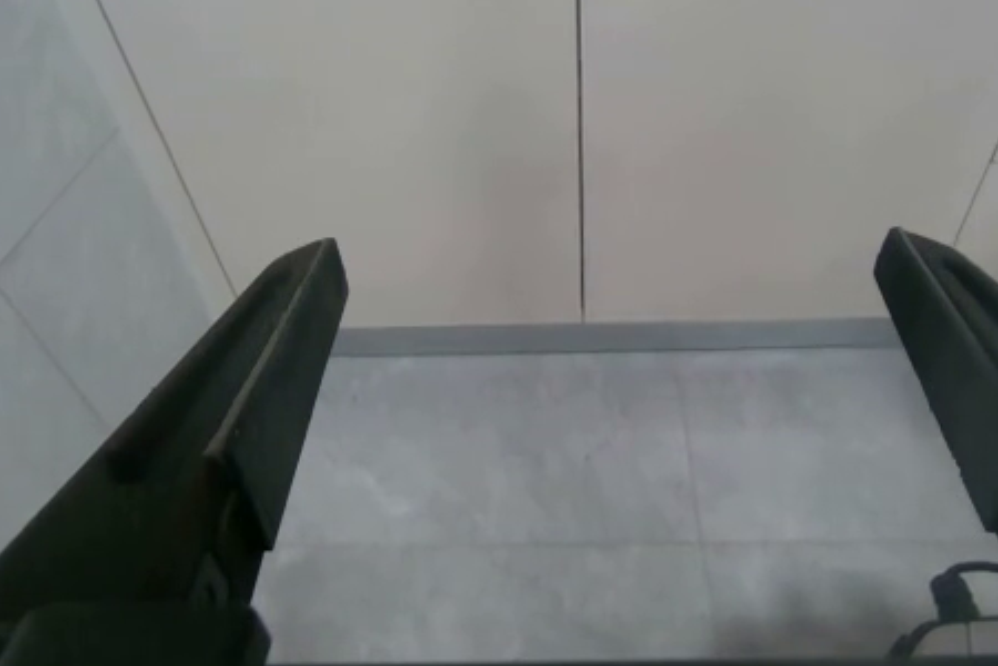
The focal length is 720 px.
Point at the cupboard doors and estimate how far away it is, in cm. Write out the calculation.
Location: (387, 105)
Edge pixels: (151, 104), (575, 104)
Apparent span = 575 - 151 = 424 px
Physical span ≈ 40.0 cm
Depth = focal length · physical span / apparent span = 720 · 40.0 / 424 = 67.9 cm
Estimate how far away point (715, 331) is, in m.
0.992
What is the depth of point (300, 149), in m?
0.714
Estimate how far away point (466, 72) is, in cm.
65.4
